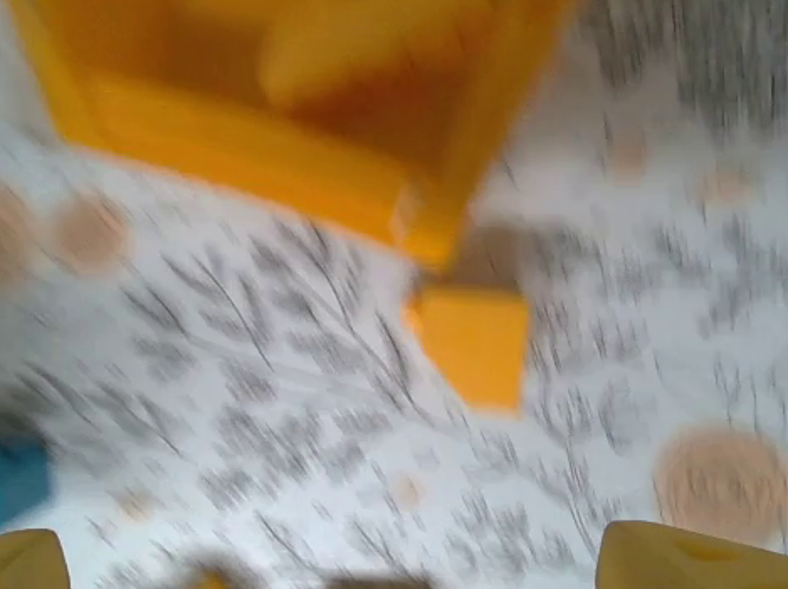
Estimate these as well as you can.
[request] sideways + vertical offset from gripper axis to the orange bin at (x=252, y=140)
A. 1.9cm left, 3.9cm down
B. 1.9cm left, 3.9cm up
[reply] B
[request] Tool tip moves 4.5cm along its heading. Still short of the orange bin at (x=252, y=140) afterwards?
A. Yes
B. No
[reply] A
